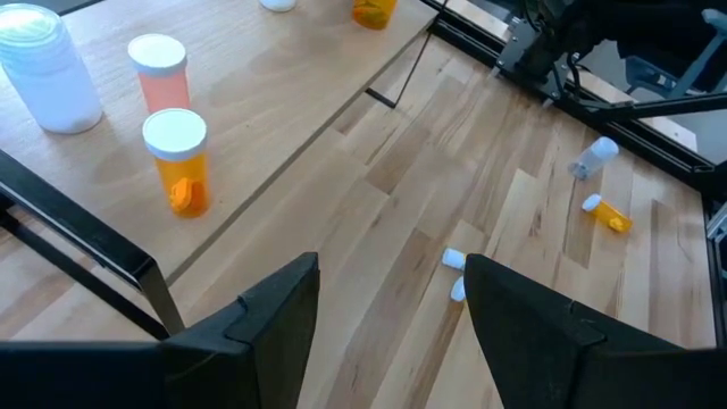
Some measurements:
Would the white bottle at pixel <43, 67> sit on the left once the photo is rotated through 180 degrees? Answer: no
If the camera were rotated 180 degrees about its viewing axis, would the white-capped orange bottle at pixel <175, 128> appear to the left of the gripper? Answer: no
Suppose the arm on whichever side of the frame is closer handles the white bottle at pixel <43, 67>. Is that the right-side arm? Answer: no
With the picture turned half a revolution, where would the white-capped orange bottle at pixel <175, 128> lie relative to the gripper, right or left? Answer: right
During a left-to-right gripper sweep in the camera's view, is the pinkish bottle at pixel <157, 52> reached after or before the gripper's present spot? Answer: before
